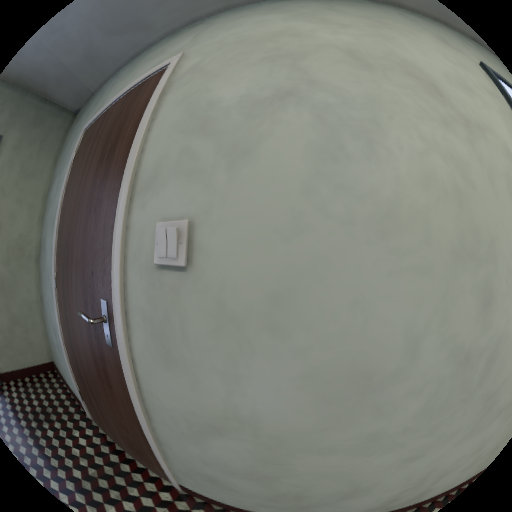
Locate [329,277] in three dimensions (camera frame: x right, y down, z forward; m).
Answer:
(0.106, 0.031, 0.256)

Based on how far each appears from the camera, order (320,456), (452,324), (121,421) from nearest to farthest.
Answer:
(452,324), (320,456), (121,421)

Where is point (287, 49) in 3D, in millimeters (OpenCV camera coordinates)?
(86, -562, 286)

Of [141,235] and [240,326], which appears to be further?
[141,235]

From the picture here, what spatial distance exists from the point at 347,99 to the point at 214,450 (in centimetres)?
87.5

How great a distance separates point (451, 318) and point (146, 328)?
611 millimetres

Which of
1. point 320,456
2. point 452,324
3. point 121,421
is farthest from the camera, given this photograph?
point 121,421

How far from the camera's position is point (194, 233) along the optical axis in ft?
1.07

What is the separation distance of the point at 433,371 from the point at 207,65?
37.22 inches

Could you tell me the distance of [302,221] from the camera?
0.27 meters

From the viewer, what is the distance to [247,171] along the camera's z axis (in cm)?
30.0

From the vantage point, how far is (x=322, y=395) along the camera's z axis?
0.807 ft

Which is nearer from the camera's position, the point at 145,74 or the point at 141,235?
the point at 141,235

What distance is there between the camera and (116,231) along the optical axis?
0.39 m

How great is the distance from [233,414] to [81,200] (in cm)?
90.9

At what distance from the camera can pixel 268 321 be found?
0.919ft

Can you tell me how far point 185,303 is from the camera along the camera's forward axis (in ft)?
1.07

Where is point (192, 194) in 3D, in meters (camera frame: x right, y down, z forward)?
(-0.120, -0.116, 0.332)

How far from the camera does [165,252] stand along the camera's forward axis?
32.8 cm

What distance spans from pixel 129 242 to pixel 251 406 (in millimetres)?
448

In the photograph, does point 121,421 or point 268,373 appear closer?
point 268,373

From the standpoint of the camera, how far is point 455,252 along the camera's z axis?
18.8 centimetres

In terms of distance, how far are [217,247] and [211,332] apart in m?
0.15
